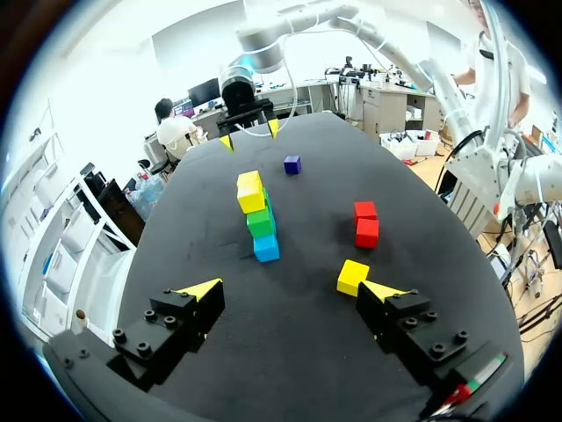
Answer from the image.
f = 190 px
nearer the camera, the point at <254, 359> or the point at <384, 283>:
The point at <254, 359>
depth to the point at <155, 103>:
77.9 in
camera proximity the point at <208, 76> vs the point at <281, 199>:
The point at <281, 199>
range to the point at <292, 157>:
16.1 in
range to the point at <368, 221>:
9.7 in
